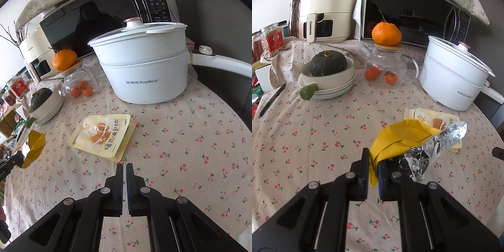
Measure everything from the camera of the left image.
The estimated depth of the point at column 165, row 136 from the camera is 22 cm.
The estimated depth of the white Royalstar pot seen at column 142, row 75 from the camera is 21 cm.
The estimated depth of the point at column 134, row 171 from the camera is 19 cm.
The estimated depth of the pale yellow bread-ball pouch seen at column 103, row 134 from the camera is 25 cm.
